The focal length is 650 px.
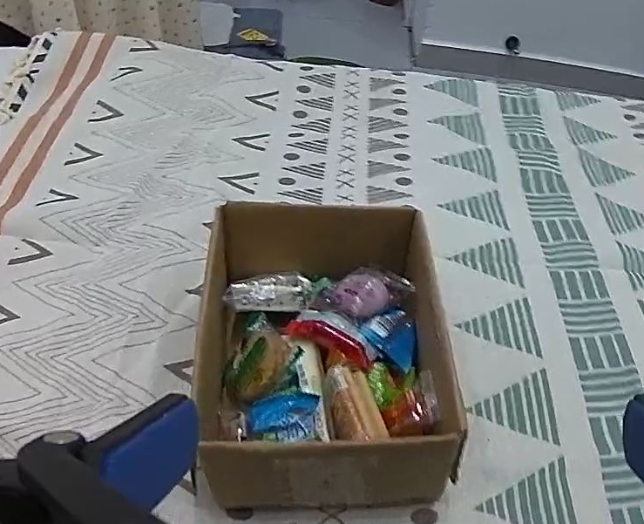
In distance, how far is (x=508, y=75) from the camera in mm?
1756

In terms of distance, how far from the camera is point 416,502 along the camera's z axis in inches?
16.23

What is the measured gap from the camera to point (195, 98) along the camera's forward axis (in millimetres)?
773

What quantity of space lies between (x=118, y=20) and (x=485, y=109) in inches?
23.61

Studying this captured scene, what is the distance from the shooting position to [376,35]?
1.91 metres

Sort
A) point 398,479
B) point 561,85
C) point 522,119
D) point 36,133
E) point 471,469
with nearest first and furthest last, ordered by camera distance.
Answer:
1. point 398,479
2. point 471,469
3. point 36,133
4. point 522,119
5. point 561,85

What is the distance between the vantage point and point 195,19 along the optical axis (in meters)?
1.08

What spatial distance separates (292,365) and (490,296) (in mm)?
207

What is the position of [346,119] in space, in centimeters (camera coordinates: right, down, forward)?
(2.7, -16.8, 75.7)

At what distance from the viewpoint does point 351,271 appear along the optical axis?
514 millimetres

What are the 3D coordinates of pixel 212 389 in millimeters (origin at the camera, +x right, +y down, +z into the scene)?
(-71, 81, 406)

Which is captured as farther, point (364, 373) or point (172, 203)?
point (172, 203)

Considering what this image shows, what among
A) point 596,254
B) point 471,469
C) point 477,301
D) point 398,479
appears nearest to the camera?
point 398,479

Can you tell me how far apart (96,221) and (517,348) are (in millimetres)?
405

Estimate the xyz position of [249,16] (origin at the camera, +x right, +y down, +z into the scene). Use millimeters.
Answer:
(-245, -772, 1949)

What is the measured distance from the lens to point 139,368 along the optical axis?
47.7 cm

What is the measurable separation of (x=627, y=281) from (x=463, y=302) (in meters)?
0.18

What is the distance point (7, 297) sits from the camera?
1.746 feet

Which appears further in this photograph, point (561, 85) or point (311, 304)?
point (561, 85)

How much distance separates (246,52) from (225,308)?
143.4 cm

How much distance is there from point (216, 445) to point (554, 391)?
0.28m

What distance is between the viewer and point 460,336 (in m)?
0.52

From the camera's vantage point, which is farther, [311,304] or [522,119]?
[522,119]
